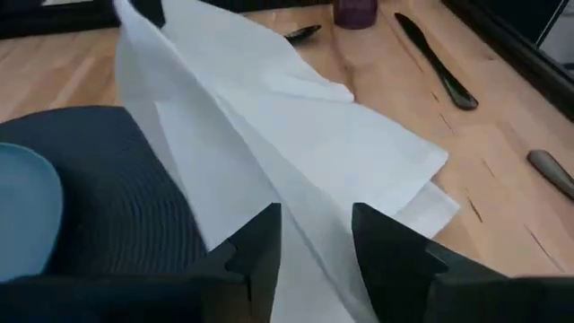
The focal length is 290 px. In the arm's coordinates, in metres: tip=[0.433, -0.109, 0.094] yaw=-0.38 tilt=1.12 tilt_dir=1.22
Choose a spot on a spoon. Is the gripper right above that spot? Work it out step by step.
Spoon: at (301, 34)
Going straight down, the gripper lands at: (316, 300)
Offset right in the image ≈ 0.002 m
Offset up in the image ≈ 0.337 m
Image right, in the arm's axes = (cos(yaw), sin(yaw)) = (cos(-0.38), sin(-0.38)) = (0.929, -0.371)
Image up, in the arm's axes = (-sin(yaw), cos(yaw)) = (0.371, 0.929)
Move = offset right * image right + offset up * image up = 0.002 * (0.929, -0.371) + 0.337 * (0.371, 0.929) = (0.127, 0.312) m
Target = tip + move = (0.433, -0.109) + (0.127, 0.312) = (0.560, 0.203) m
Length of the move = sqrt(0.127^2 + 0.312^2) = 0.337 m
Lined up (within 0.02 m)? 0.337 >= 0.02, so no
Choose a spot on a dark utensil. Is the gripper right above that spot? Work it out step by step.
Dark utensil: at (465, 101)
Going straight down, the gripper lands at: (316, 300)
Offset right in the image ≈ 0.160 m
Offset up in the image ≈ 0.182 m
Image right, in the arm's axes = (cos(yaw), sin(yaw)) = (cos(-0.38), sin(-0.38)) = (0.929, -0.371)
Image up, in the arm's axes = (-sin(yaw), cos(yaw)) = (0.371, 0.929)
Move = offset right * image right + offset up * image up = 0.160 * (0.929, -0.371) + 0.182 * (0.371, 0.929) = (0.216, 0.110) m
Target = tip + move = (0.433, -0.109) + (0.216, 0.110) = (0.649, 0.001) m
Length of the move = sqrt(0.216^2 + 0.110^2) = 0.242 m
Lined up (within 0.02 m)? 0.242 >= 0.02, so no
